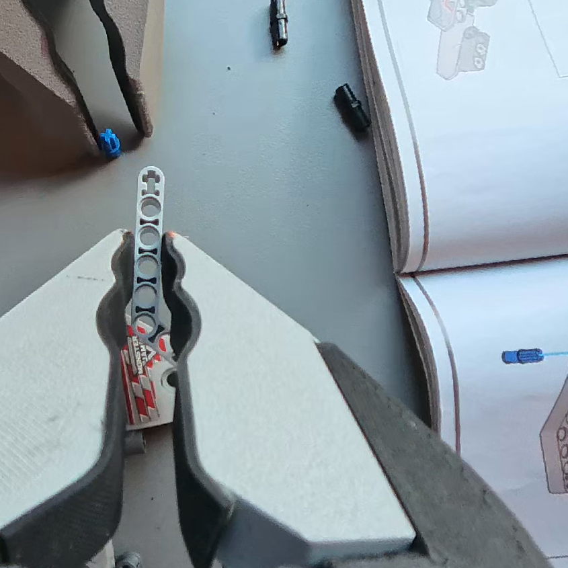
For this photo, is the point at (91, 501) or the point at (187, 271) closer to the camera? Answer in a sentence.
Answer: Comparing the point at (91, 501) and the point at (187, 271), the smaller distance from the camera belongs to the point at (91, 501).
Please tell me the depth of the point at (332, 503) as seen from the camera. [mm] Answer in a sentence.
Answer: The distance between the camera and the point at (332, 503) comes out to 72 millimeters.
In this photo, does the point at (407, 143) lie less than 300 millimeters from the point the shot was taken from? Return a boolean.
Answer: True
Tell me the distance from the camera to the point at (503, 115). [mm] Answer in a sentence.
Answer: From where the picture was taken, the point at (503, 115) is about 184 millimeters away.
